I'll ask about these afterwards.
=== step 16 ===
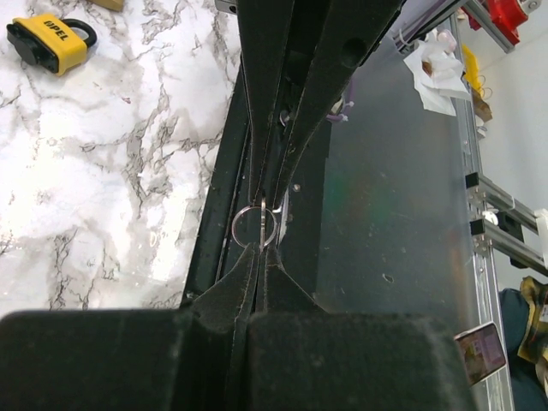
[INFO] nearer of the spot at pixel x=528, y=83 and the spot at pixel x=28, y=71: the spot at pixel x=28, y=71
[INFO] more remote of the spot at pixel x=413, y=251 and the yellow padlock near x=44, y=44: the spot at pixel x=413, y=251
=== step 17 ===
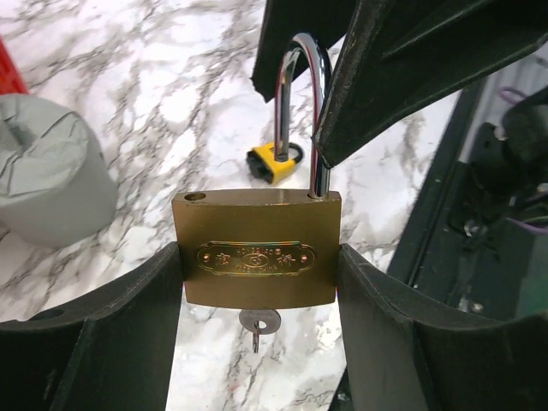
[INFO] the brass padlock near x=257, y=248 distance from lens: 5.2 in
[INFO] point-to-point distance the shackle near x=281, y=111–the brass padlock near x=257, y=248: 2.8 in
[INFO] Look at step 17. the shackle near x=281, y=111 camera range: 6.5 in
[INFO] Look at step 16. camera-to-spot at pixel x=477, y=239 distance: 26.2 in
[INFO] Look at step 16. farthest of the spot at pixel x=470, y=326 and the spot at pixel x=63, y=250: the spot at pixel x=470, y=326
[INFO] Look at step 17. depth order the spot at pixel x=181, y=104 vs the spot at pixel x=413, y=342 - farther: the spot at pixel x=181, y=104
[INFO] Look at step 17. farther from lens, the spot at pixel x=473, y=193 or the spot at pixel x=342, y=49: the spot at pixel x=473, y=193
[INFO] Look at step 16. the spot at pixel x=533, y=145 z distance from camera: 82.0 in
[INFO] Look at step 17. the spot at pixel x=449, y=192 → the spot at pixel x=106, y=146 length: 17.6 in
